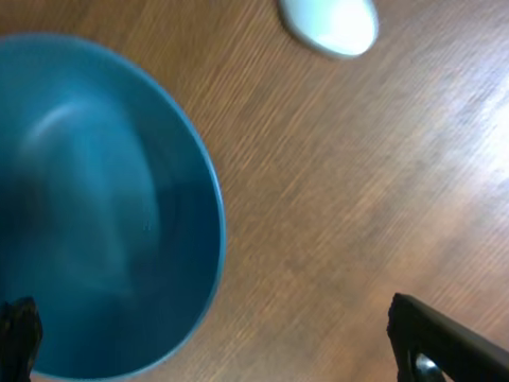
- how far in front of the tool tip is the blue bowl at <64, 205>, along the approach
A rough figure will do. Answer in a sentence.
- The remaining forward travel before the fingers are even with the blue bowl at <64, 205> is 13 centimetres.
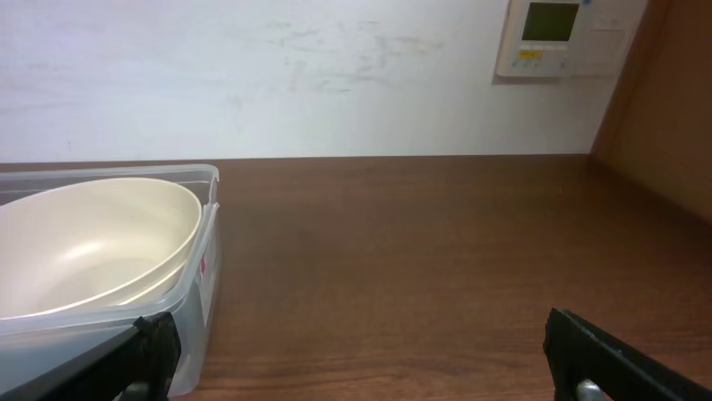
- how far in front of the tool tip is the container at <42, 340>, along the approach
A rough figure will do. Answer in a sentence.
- The remaining forward travel before the fingers are even with the container at <42, 340> is 6 centimetres.
